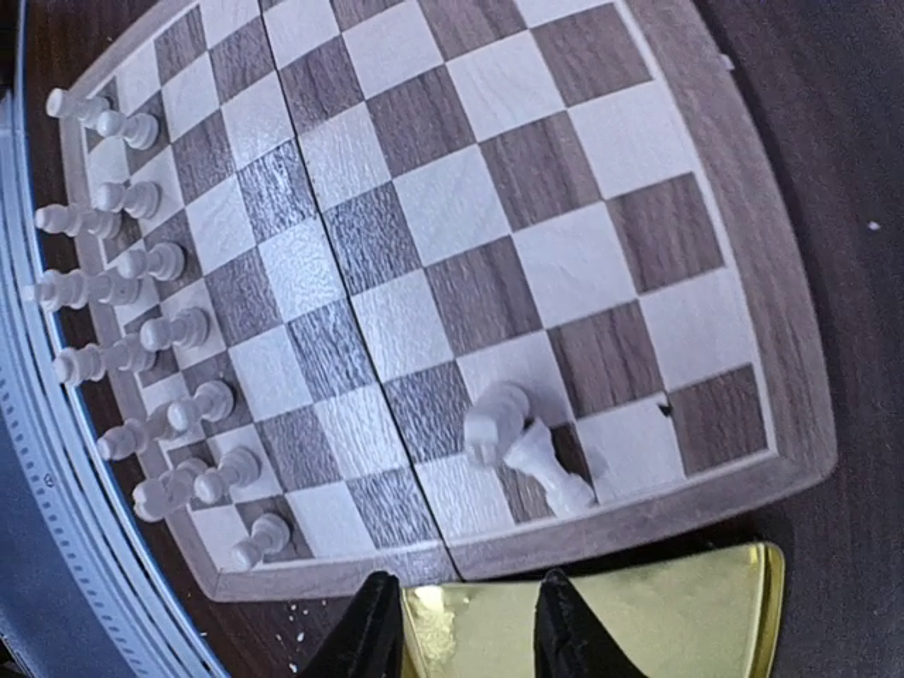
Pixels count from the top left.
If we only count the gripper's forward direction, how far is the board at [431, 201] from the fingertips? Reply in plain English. The forward offset of the board at [431, 201] from the gripper's fingertips along the gripper's pointing direction is 3.5 inches.
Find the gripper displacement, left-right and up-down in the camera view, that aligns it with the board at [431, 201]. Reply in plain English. In the wrist camera view, aligning the jaws with the board at [431, 201] takes a move of 0.4 inches to the left and 2.6 inches up.
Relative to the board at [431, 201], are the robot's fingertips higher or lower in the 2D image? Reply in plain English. In the 2D image, the robot's fingertips appear lower than the board at [431, 201].
